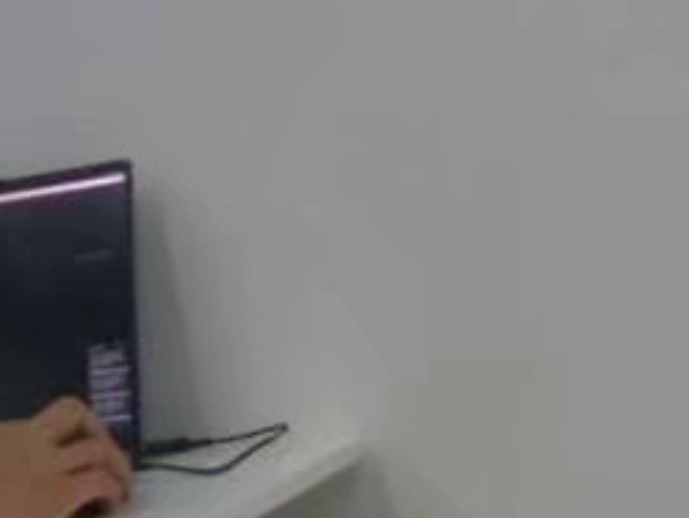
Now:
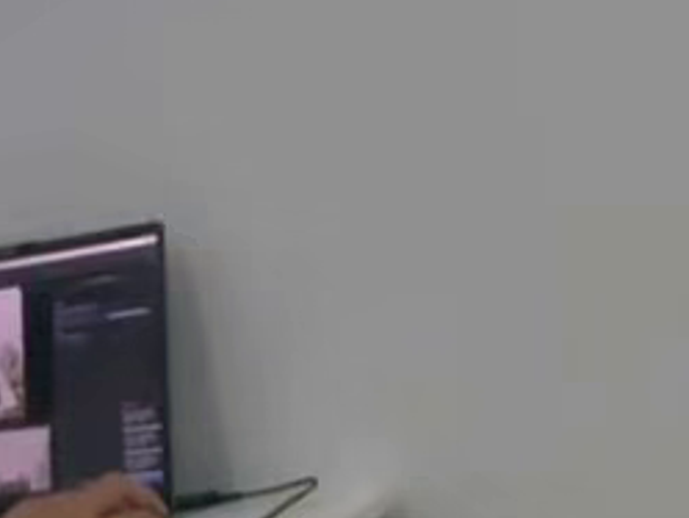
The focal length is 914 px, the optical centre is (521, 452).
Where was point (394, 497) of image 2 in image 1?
[364, 445]
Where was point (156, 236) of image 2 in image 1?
[124, 175]
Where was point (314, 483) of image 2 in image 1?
[284, 429]
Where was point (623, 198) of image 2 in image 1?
[600, 140]
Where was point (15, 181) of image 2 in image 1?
out of view
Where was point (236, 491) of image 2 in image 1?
[207, 437]
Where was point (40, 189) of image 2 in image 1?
[4, 126]
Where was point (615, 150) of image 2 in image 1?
[592, 91]
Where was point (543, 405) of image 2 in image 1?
[516, 352]
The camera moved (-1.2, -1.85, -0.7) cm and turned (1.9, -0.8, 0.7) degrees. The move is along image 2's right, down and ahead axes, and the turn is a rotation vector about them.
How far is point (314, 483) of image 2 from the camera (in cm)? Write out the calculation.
Same point in image 1: (284, 429)
Lens distortion: small
Corrected for the turn = (284, 429) rotated by (-1.9, 0.8, -0.7) degrees = (298, 462)
Shift in y = 462 − 483 = -21 px
Pixels from centre = 462 − 452 = 10 px
Depth = (focal length × move down − pixels from centre × move ahead) / shift = (914 × (-1.85) − 10 × (-0.7)) / (-21) = (-1690.9 − (-7)) / (-21) = -1683.9 / (-21) = 80.2 cm
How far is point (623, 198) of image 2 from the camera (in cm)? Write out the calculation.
Same point in image 1: (600, 140)
Lens distortion: small
Corrected for the turn = (600, 140) rotated by (-1.9, 0.8, -0.7) degrees = (608, 172)
Shift in y = 172 − 198 = -26 px
Pixels from centre = 172 − 452 = -280 px
Depth = (focal length × move down − pixels from centre × move ahead) / shift = (914 × (-1.85) − (-280) × (-0.7)) / (-26) = (-1690.9 − 196) / (-26) = -1886.9 / (-26) = 72.6 cm
